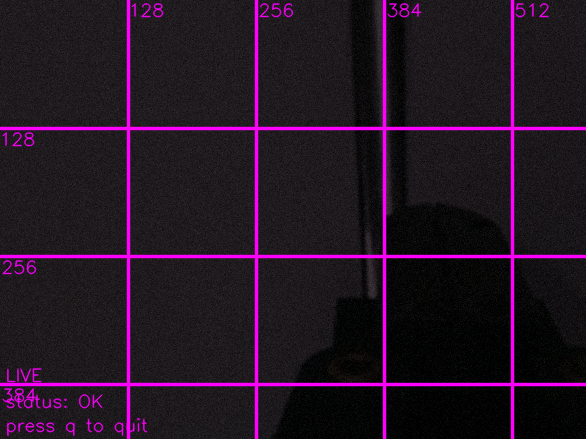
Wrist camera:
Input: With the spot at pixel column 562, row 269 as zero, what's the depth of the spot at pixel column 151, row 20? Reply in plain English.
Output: 3.5 centimeters more distance.
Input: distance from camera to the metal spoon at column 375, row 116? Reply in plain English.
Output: Around 12.2 centimeters.
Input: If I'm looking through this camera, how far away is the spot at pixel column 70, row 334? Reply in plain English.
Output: Estimated at 12.1 centimeters.
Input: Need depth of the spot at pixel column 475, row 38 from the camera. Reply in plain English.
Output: 12.4 centimeters, roughly.
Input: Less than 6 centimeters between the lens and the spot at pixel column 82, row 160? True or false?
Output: false
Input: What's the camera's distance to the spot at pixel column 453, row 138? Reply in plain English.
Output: Looks like 11.8 centimeters.
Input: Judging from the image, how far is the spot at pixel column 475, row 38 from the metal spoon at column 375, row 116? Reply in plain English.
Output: That's roughly 2.5 centimeters.
